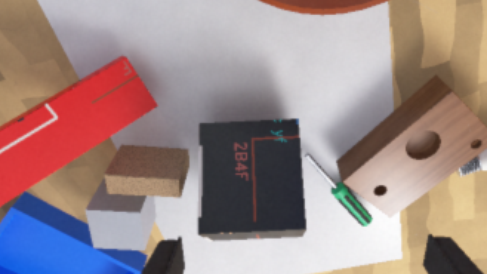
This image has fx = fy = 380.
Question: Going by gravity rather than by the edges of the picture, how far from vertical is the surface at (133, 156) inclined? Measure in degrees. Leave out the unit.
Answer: 0

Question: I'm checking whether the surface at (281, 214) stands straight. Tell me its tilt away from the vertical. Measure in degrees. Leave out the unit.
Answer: 39

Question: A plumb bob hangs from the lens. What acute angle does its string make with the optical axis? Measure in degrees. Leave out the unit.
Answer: 30

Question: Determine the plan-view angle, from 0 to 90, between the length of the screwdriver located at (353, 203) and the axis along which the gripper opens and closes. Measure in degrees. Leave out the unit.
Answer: 52

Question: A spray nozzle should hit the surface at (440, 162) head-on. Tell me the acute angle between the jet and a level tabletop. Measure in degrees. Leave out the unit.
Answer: 89

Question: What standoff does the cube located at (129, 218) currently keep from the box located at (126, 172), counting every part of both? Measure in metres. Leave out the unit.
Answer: 0.018

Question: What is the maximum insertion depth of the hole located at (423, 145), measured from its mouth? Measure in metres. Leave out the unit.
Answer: 0.009

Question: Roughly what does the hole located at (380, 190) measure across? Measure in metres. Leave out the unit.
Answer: 0.011

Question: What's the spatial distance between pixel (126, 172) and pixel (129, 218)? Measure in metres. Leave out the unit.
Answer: 0.043

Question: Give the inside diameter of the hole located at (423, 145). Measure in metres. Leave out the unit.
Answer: 0.026

